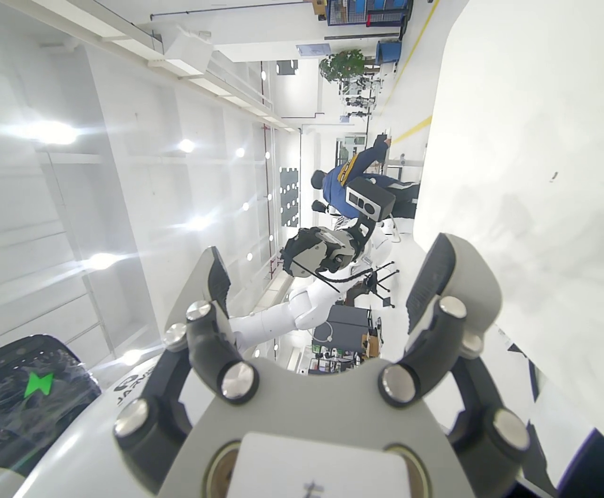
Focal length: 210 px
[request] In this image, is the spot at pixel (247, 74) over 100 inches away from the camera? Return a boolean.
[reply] true
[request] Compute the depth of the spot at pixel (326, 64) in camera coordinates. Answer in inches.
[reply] Roughly 188 inches from the viewpoint.
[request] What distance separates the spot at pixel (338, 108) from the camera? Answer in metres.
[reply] Its depth is about 6.42 metres.
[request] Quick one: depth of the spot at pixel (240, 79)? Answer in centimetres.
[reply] The camera is 507 centimetres from the spot at pixel (240, 79).
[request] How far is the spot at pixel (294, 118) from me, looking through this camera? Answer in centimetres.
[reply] Its depth is about 674 centimetres.
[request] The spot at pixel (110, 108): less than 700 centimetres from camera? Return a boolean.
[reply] true
